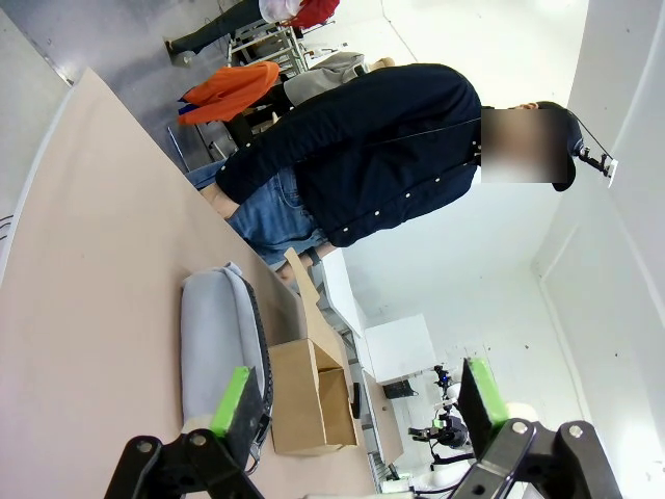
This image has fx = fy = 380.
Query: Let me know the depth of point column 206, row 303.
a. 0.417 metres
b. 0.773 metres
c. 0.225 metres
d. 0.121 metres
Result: a.
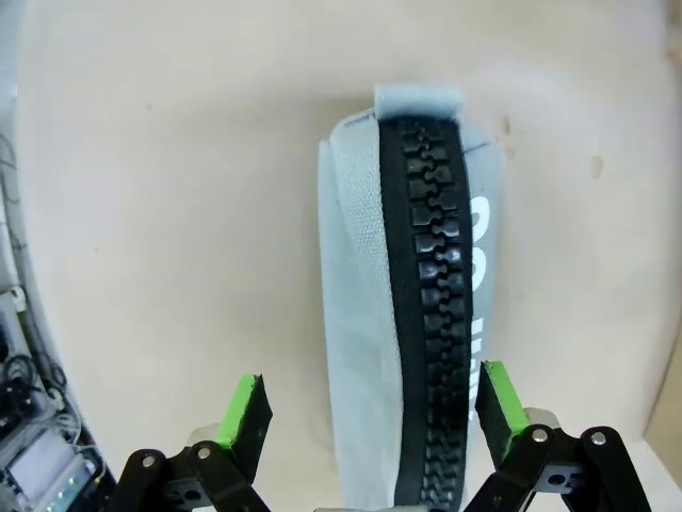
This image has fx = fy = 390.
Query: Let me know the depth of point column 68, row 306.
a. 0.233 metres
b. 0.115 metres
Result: a.
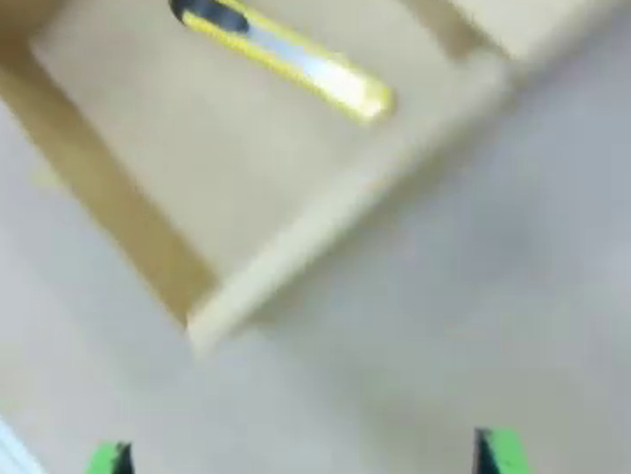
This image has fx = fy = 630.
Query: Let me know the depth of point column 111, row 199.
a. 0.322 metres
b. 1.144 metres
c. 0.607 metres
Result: a.
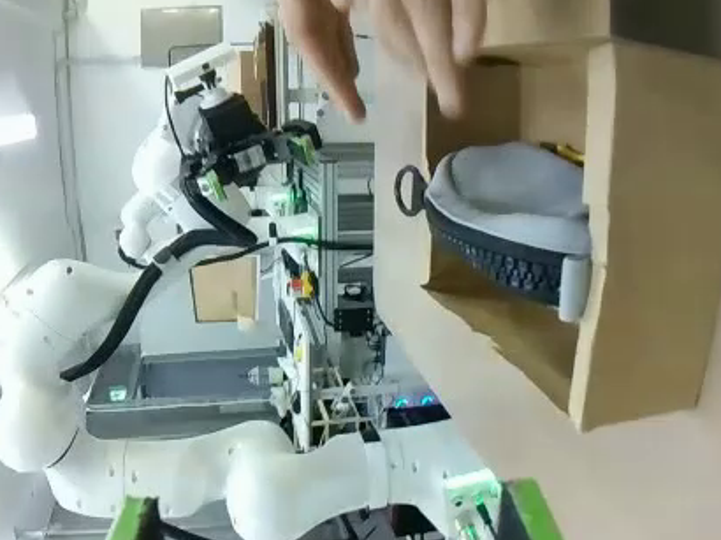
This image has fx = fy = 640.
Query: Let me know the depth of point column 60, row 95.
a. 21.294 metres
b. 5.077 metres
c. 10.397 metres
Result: b.
